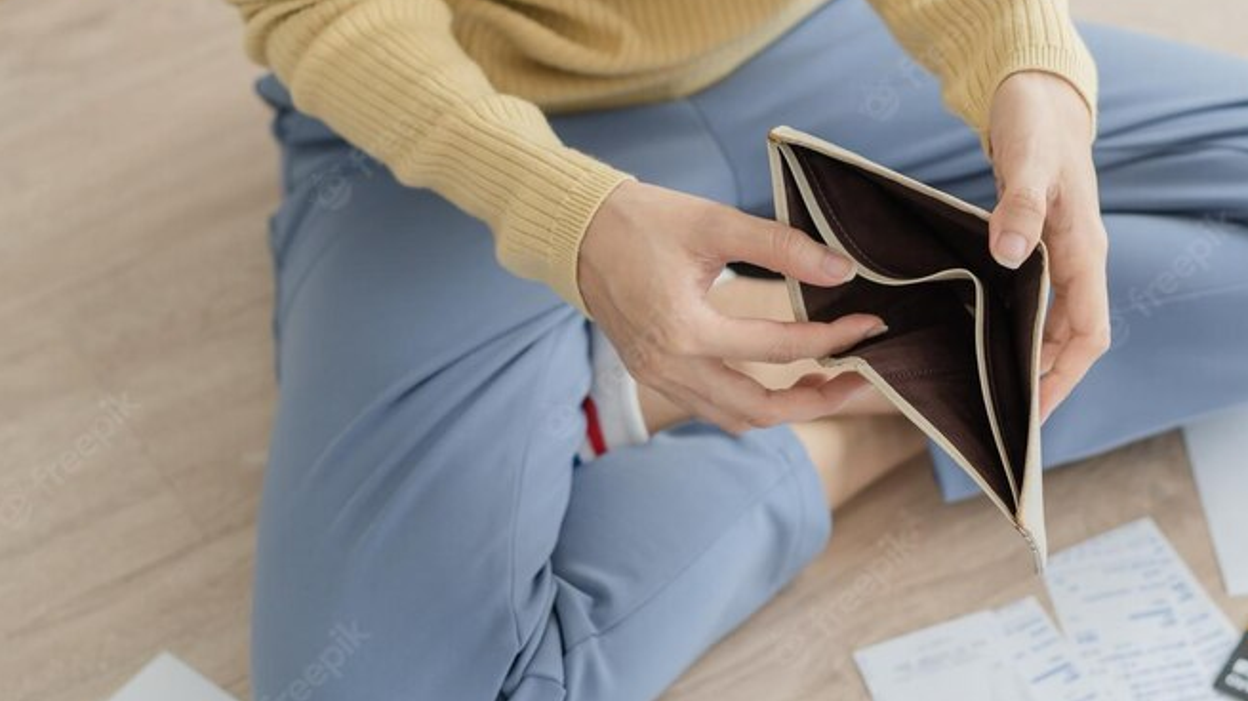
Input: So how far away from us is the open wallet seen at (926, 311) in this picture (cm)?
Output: 100.9
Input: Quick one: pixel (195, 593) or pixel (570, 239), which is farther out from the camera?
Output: pixel (195, 593)
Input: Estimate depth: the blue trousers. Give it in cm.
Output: 110.6
